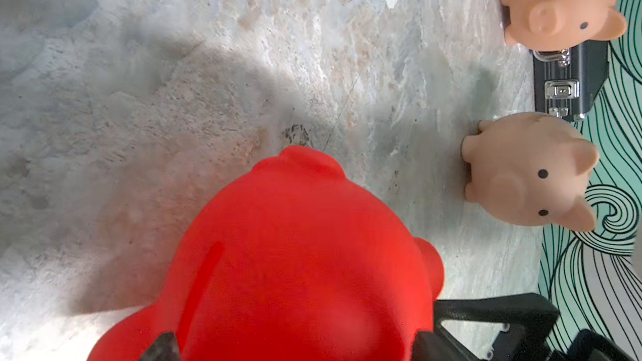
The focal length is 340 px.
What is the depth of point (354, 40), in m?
0.24
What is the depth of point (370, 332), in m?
0.09
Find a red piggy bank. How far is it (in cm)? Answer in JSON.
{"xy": [303, 286], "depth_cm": 9.2}
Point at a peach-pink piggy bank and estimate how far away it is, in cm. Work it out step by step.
Position in the image: (532, 160)
Endpoints: (527, 225), (531, 112)
Size in the image = √((531 - 527)² + (225 - 112)²) = 113 px
Actual size ≈ 10.3 cm
Depth = focal length · actual size / size in the image = 340 · 10.3 / 113 = 31.0 cm
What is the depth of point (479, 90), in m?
0.39
